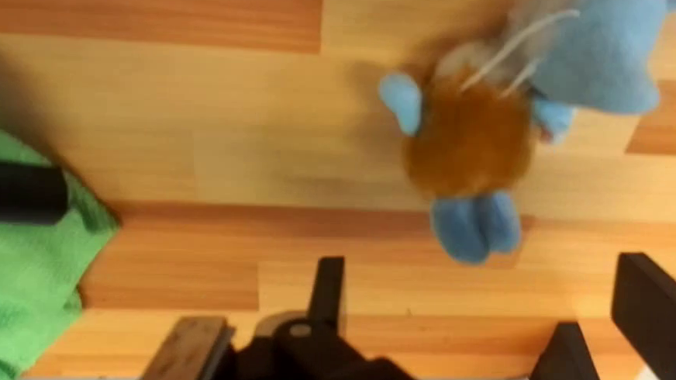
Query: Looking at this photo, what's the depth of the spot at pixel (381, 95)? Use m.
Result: 0.170
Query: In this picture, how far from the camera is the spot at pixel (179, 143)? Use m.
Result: 0.192
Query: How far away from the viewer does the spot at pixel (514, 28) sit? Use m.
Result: 0.158
